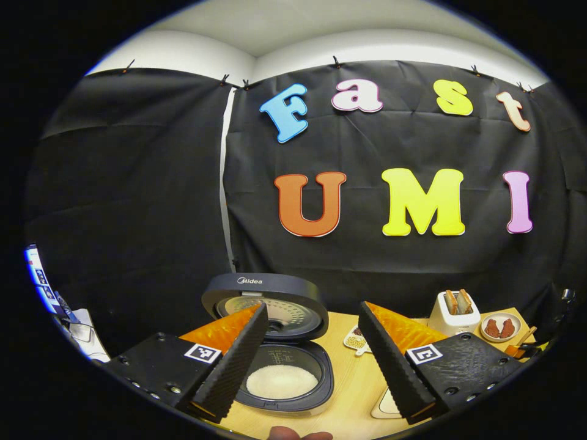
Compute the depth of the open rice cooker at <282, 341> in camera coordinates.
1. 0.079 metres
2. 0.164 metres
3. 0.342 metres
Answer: 3
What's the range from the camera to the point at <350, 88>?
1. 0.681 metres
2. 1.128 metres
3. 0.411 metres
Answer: 1
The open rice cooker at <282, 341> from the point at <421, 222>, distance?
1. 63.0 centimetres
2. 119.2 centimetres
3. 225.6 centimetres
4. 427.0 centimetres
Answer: 1
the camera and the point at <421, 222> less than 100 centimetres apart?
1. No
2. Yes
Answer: 2
